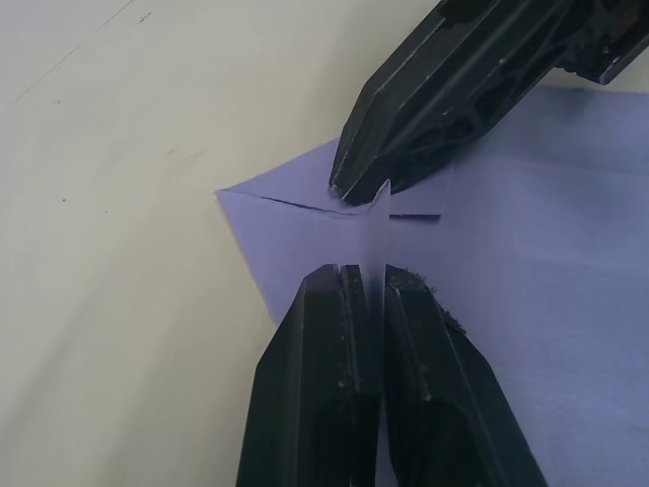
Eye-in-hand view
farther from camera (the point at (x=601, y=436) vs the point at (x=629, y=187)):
point at (x=629, y=187)
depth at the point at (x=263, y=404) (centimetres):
6
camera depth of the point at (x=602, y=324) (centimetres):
9
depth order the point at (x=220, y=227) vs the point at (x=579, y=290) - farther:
point at (x=220, y=227)
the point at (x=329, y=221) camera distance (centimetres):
11
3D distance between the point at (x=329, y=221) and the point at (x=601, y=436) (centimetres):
7
